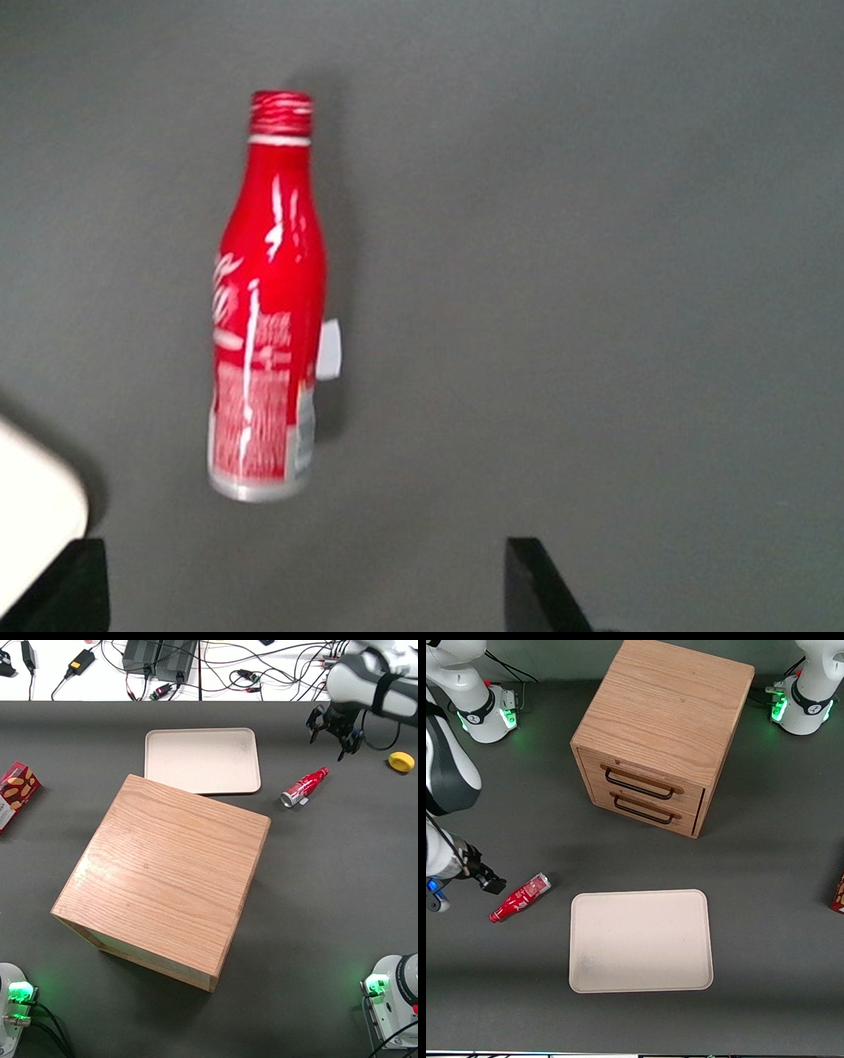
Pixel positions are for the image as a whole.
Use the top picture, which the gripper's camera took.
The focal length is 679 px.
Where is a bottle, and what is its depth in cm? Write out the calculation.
Location: (266, 356)
Opposite edges: (260, 501), (277, 91)
Apparent span = √((277 − 260)² + (501 − 91)²) = 410 px
Physical span ≈ 18.4 cm
Distance = focal length × physical span / apparent span = 679 × 18.4 / 410 = 30.5 cm
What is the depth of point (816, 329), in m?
0.372
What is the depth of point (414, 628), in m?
0.403
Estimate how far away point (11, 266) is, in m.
0.333
